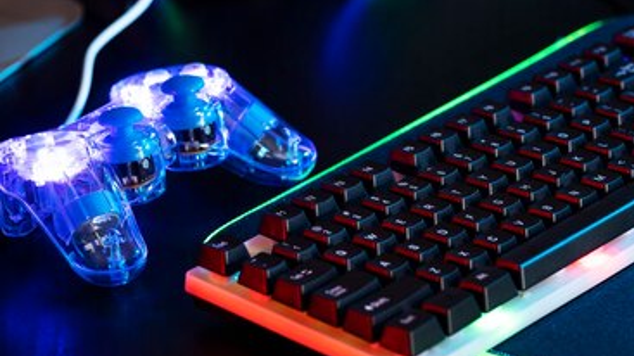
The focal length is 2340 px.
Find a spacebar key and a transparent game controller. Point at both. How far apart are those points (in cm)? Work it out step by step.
Spacebar key: pixel (589, 228), depth ≈ 98.5 cm
Transparent game controller: pixel (218, 123), depth ≈ 108.1 cm
Gap in the image plane ≈ 16.7 cm
Depth gap = 108.1 - 98.5 = 9.6 cm
Total distance = sqrt(gap in the image plane^2 + depth gap^2) = sqrt(16.7^2 + 9.6^2) = 19.3 cm
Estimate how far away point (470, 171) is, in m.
1.02
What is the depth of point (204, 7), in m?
1.28
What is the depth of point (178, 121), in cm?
107.1
